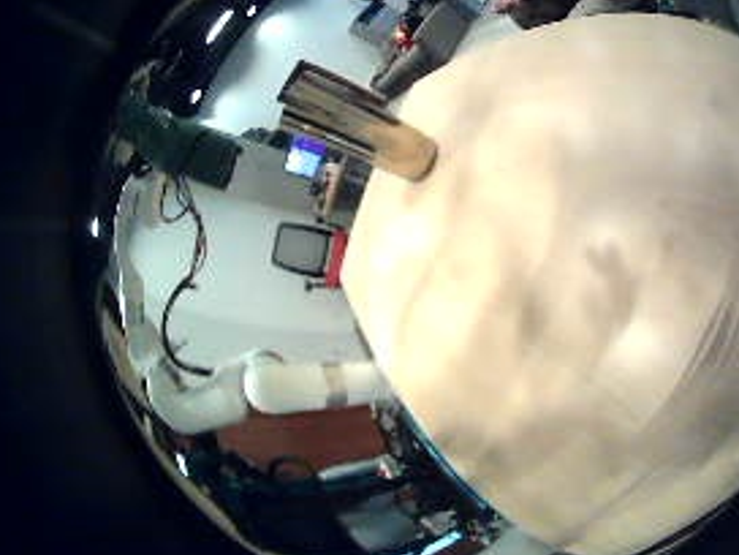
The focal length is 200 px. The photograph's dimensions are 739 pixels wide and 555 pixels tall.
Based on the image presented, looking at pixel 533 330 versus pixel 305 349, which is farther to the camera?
pixel 305 349

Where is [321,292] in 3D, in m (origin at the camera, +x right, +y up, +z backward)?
(-0.523, -0.166, -2.368)

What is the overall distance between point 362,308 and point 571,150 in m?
0.538

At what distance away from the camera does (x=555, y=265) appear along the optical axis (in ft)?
0.434

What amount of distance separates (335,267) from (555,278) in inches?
69.03

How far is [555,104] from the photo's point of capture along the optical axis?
0.369ft

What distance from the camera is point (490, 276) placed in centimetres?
20.5

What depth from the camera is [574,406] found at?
10.4 cm

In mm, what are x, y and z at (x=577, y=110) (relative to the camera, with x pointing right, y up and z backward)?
(205, 182, -89)

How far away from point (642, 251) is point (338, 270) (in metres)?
1.830

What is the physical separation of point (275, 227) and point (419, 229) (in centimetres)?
222.8

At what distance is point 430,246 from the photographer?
31.6 cm

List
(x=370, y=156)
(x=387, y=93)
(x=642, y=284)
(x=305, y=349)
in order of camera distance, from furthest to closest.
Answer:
(x=387, y=93)
(x=305, y=349)
(x=370, y=156)
(x=642, y=284)

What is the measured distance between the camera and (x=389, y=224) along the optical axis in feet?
1.537

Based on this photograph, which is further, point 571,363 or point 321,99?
point 321,99

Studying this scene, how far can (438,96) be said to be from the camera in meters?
0.359

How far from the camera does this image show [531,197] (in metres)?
0.156

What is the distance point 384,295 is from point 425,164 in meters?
0.278

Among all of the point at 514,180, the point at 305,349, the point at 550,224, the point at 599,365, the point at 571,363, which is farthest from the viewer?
the point at 305,349

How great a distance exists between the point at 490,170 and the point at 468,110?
0.543ft

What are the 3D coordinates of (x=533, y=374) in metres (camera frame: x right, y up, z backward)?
(0.145, -0.104, -0.146)

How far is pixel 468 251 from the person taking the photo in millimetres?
239

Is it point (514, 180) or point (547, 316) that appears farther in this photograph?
point (514, 180)
